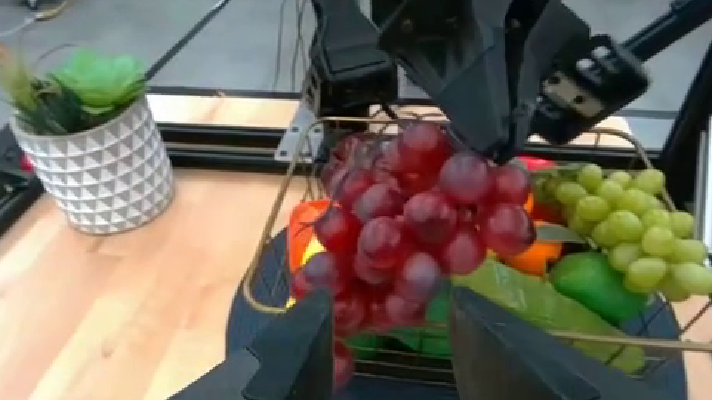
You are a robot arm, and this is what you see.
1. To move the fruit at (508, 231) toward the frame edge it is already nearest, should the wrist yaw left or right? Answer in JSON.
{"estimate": "left"}
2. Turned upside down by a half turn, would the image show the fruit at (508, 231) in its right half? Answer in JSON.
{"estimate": "no"}
